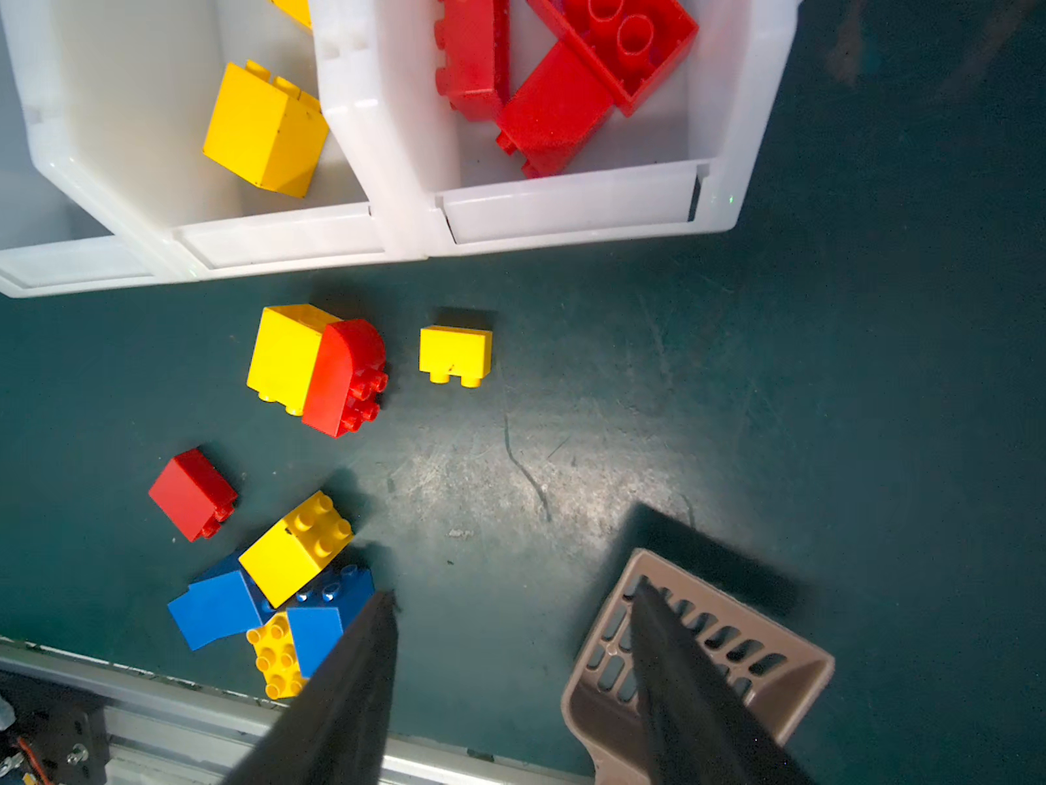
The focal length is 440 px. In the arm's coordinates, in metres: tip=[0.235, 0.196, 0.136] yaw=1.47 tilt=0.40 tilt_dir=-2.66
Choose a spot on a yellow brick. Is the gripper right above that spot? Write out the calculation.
Yellow brick: pixel (286, 560)
Spot straight below the gripper: (558, 441)
Error right in the image ≈ -0.134 m
Error up in the image ≈ -0.058 m
Image right, in the arm's axes = (cos(yaw), sin(yaw)) = (cos(1.47), sin(1.47)) = (0.101, 0.995)
Image up, in the arm's axes = (-sin(yaw), cos(yaw)) = (-0.995, 0.101)
Move = error right × image right + error up × image up = -0.134 × (0.101, 0.995) + (-0.058) × (-0.995, 0.101) = (0.044, -0.139) m
Goal = tip + move = (0.235, 0.196) + (0.044, -0.139) = (0.279, 0.057) m
Length of the move = √(0.044² + (-0.139)²) = 0.146 m
Lined up (within 0.02 m)? 0.146 ≥ 0.02, so no
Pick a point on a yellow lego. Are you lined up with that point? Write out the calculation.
Yellow lego: pixel (268, 126)
Spot straight below the gripper: (558, 441)
Error right in the image ≈ -0.122 m
Error up in the image ≈ 0.132 m
Image right, in the arm's axes = (cos(yaw), sin(yaw)) = (cos(1.47), sin(1.47)) = (0.101, 0.995)
Image up, in the arm's axes = (-sin(yaw), cos(yaw)) = (-0.995, 0.101)
Move = error right × image right + error up × image up = -0.122 × (0.101, 0.995) + 0.132 × (-0.995, 0.101) = (-0.144, -0.108) m
Goal = tip + move = (0.235, 0.196) + (-0.144, -0.108) = (0.091, 0.088) m
Length of the move = √((-0.144)² + (-0.108)²) = 0.180 m
Lined up (within 0.02 m)? 0.180 ≥ 0.02, so no
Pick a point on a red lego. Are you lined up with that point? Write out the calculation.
Red lego: pixel (189, 492)
Spot straight below the gripper: (558, 441)
Error right in the image ≈ -0.207 m
Error up in the image ≈ -0.037 m
Image right, in the arm's axes = (cos(yaw), sin(yaw)) = (cos(1.47), sin(1.47)) = (0.101, 0.995)
Image up, in the arm's axes = (-sin(yaw), cos(yaw)) = (-0.995, 0.101)
Move = error right × image right + error up × image up = -0.207 × (0.101, 0.995) + (-0.037) × (-0.995, 0.101) = (0.016, -0.210) m
Goal = tip + move = (0.235, 0.196) + (0.016, -0.210) = (0.251, -0.014) m
Length of the move = √(0.016² + (-0.210)²) = 0.211 m
Lined up (within 0.02 m)? 0.211 ≥ 0.02, so no
